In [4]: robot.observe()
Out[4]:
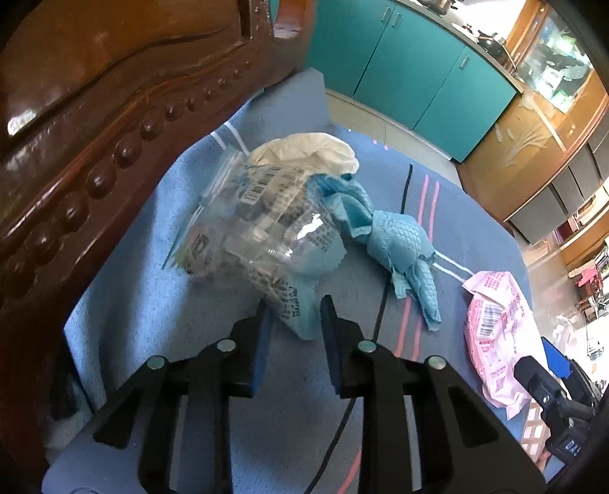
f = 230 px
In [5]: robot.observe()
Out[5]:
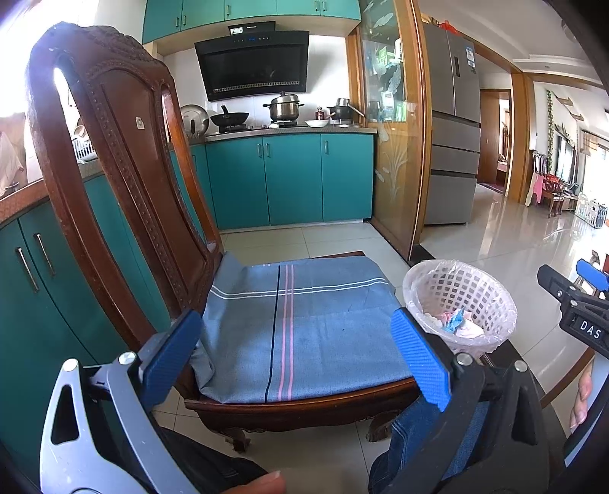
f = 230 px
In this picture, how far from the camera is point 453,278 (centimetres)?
Roughly 50.2 centimetres
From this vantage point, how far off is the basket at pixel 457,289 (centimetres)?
Roughly 50.1 centimetres
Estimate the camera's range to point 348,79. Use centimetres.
Roughly 182.2 centimetres
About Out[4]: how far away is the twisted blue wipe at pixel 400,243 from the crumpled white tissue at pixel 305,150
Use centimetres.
Roughly 8.1 centimetres
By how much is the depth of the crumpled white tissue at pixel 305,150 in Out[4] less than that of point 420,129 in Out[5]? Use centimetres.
91.1 centimetres
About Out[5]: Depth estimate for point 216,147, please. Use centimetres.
Roughly 154.7 centimetres
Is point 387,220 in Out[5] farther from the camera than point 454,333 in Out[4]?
Yes
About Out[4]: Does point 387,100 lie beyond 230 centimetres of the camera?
No
